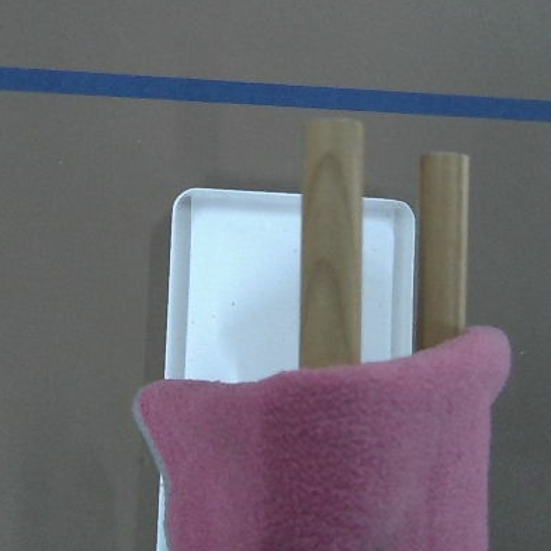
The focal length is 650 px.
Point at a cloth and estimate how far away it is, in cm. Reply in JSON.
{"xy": [305, 474], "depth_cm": 13.7}
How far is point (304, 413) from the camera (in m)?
0.138
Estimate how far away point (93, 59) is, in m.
0.281
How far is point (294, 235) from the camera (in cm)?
28.9
